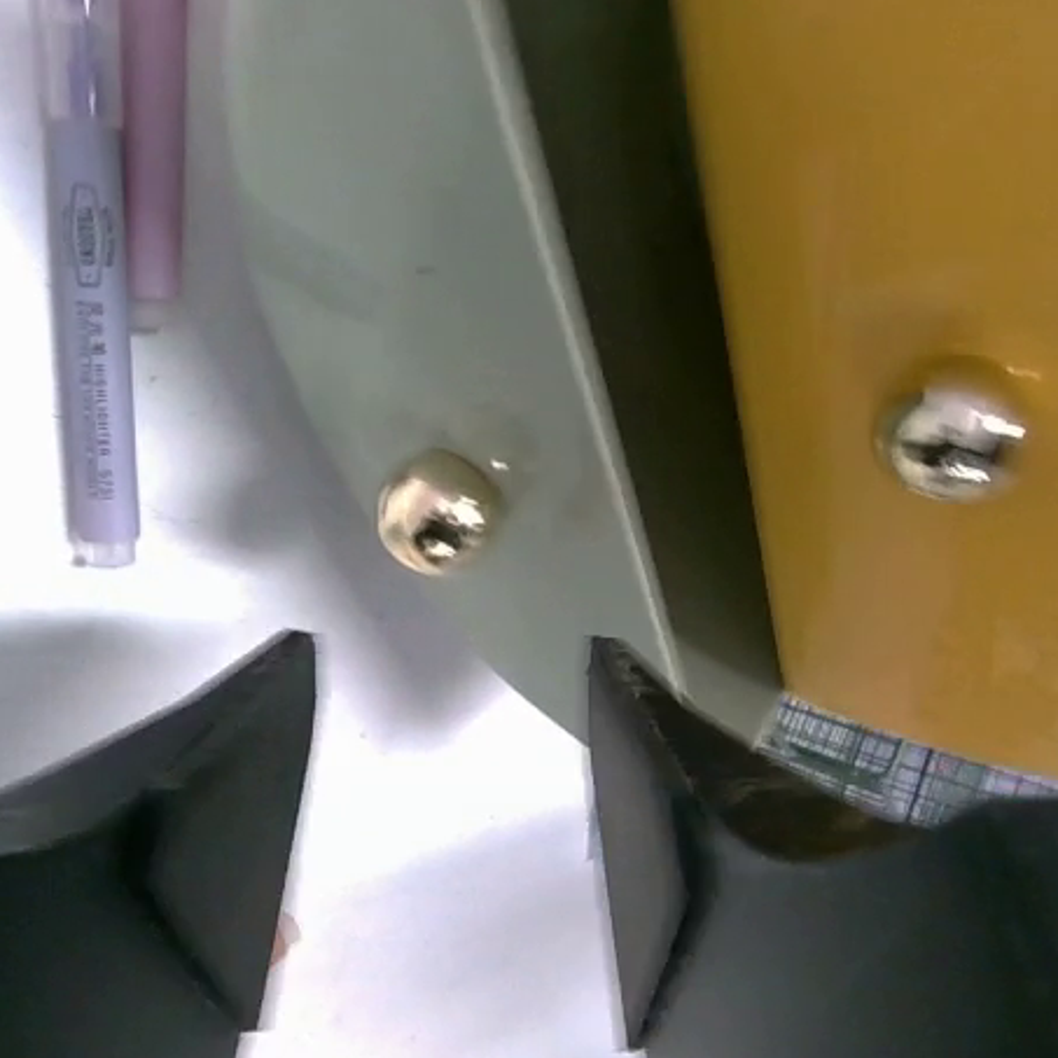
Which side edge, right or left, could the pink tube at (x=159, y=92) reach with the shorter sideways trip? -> Left.
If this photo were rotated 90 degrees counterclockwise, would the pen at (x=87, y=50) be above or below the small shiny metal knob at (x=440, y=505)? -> Below.
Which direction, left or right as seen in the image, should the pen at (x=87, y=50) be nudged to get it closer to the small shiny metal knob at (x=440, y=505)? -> Right.
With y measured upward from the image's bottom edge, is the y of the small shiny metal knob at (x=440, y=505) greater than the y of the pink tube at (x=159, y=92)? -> No.
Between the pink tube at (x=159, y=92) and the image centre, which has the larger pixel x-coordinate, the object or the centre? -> The centre.
